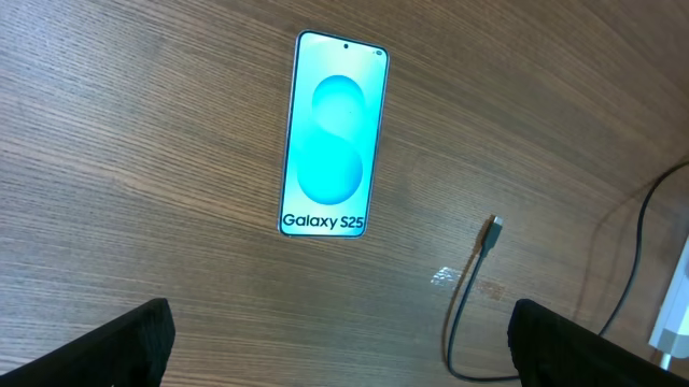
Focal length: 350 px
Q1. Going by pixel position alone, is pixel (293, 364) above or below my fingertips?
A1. Below.

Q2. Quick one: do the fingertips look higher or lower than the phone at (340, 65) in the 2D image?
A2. Lower.

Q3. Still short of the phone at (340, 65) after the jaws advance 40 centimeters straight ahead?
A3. Nope.

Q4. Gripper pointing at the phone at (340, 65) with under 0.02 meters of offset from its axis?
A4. Nope.

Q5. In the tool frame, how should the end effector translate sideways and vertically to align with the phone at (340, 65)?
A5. 0.3 centimeters left, 4.5 centimeters up.

